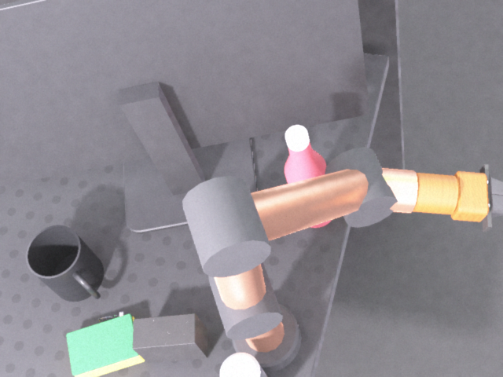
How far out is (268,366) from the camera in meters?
1.154

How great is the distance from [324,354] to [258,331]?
789 millimetres

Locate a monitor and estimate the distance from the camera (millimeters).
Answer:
(169, 89), 1126 millimeters

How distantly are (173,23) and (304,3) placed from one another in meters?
0.163

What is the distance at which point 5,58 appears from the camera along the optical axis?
103.1cm

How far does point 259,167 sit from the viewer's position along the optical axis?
1.341 m

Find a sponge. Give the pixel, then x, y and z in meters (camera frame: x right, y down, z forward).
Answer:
[103,347], at (-0.218, 0.234, 1.208)

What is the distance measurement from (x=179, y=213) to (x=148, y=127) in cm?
20.8

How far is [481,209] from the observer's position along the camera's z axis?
3.574 feet

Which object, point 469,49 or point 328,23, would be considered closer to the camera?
point 328,23

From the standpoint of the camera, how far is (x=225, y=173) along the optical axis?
4.384 feet

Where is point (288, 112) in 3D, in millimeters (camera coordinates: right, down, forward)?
(54, -112, 1209)

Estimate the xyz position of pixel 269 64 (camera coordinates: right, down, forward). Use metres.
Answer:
(0.024, -0.166, 1.103)

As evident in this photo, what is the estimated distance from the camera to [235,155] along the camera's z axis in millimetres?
1348

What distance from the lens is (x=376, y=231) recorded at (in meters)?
1.906

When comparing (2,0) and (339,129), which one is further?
(2,0)

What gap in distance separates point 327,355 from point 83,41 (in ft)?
3.349

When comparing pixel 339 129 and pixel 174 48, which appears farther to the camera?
pixel 339 129

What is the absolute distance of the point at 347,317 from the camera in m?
1.824
